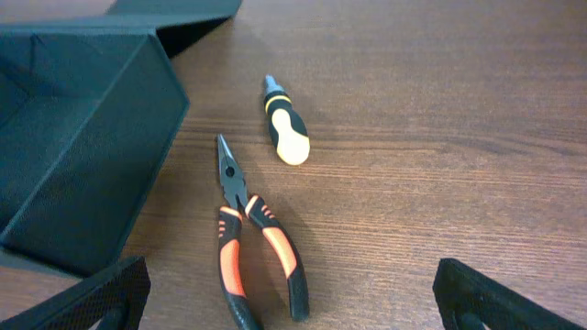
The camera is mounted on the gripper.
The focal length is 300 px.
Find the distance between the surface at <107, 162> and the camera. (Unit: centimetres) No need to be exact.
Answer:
approx. 20 centimetres
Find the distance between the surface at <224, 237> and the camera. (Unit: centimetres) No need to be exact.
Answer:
approx. 21 centimetres
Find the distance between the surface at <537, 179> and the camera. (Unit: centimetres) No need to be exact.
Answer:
approx. 22 centimetres
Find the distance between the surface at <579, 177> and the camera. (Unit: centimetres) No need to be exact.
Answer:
approx. 22 centimetres
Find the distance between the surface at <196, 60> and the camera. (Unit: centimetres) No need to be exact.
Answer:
approx. 35 centimetres
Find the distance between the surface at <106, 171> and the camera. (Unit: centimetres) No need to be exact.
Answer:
approx. 20 centimetres
